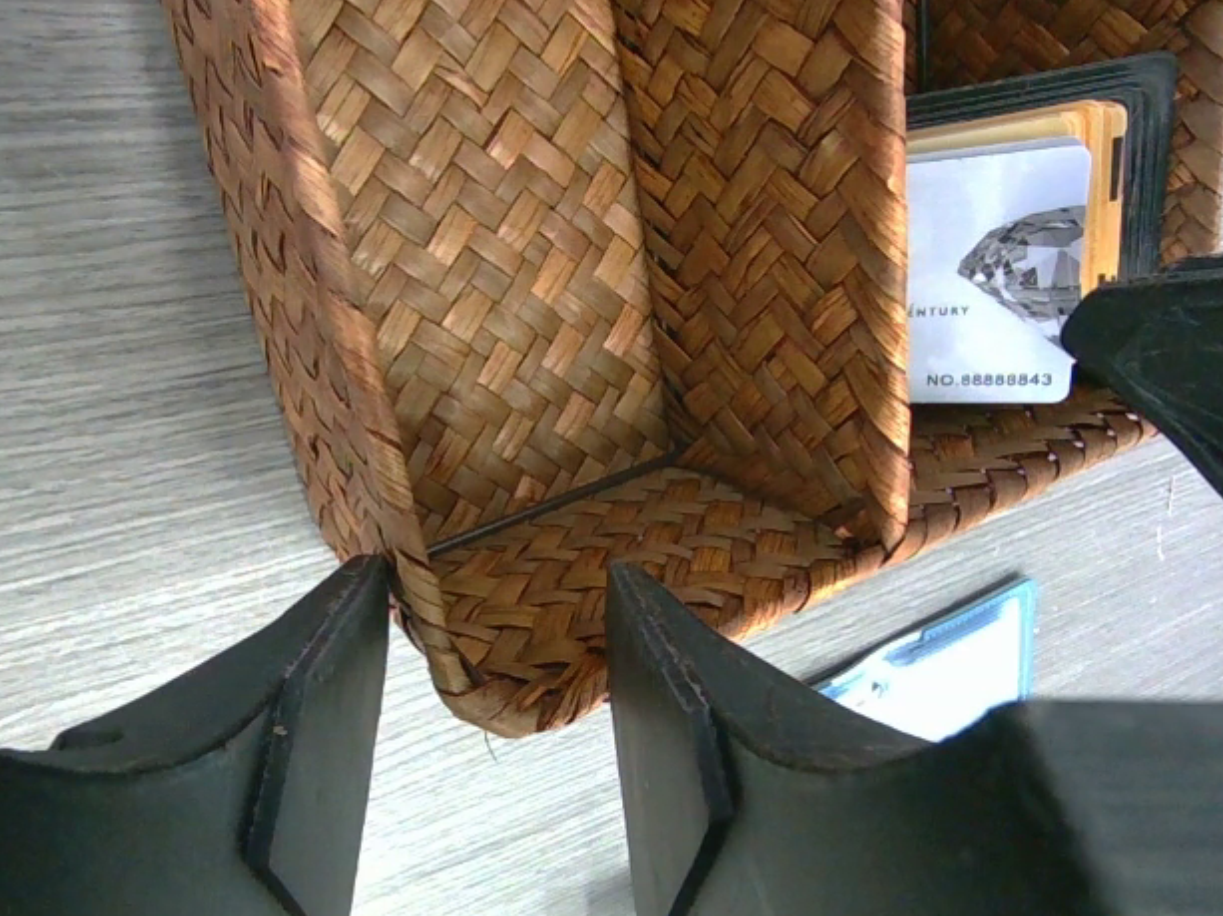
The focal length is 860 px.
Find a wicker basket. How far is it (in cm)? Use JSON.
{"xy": [561, 182], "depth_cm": 19.8}
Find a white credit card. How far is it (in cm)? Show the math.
Pixel: (996, 198)
Endpoints: (999, 148), (999, 402)
Span in the image = 402 − 148 = 254 px
True span ≈ 5.4 cm
Distance = focal length × true span ÷ span in the image = 860 × 5.4 ÷ 254 = 18.3 cm
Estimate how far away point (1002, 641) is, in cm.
31.7
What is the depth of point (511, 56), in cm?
18.6
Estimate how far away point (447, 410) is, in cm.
20.1
